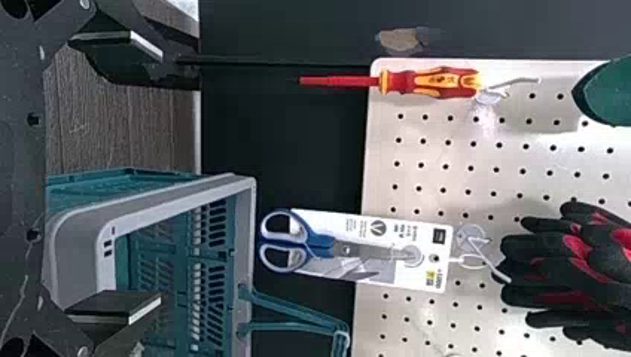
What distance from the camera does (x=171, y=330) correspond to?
1.275 feet

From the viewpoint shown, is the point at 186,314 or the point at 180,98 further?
the point at 180,98

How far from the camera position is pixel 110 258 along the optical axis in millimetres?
160

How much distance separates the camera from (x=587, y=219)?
12.06 inches

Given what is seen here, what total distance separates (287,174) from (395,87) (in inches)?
8.26

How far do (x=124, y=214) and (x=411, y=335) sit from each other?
400 mm

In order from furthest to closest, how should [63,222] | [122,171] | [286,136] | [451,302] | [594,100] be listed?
[286,136] → [451,302] → [122,171] → [594,100] → [63,222]

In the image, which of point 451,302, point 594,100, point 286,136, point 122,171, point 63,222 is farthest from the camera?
point 286,136

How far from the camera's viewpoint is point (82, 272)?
0.154m

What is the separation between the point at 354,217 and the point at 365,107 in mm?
175

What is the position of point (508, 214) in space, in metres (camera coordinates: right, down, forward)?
(0.233, 0.046, 0.387)

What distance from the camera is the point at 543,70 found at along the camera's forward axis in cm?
36.5

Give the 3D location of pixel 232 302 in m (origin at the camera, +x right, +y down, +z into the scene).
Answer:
(-0.094, 0.142, 0.364)

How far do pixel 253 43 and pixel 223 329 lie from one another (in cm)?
39.4

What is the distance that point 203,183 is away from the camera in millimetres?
276

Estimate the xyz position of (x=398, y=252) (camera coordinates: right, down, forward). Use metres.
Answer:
(0.089, 0.082, 0.350)

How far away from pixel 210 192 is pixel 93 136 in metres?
0.172

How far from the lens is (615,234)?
26.2 centimetres

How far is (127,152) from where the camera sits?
379mm

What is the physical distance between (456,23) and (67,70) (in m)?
0.452

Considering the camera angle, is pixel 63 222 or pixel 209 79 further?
pixel 209 79

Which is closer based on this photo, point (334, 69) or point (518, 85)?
point (518, 85)

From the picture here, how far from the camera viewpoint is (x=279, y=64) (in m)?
0.433
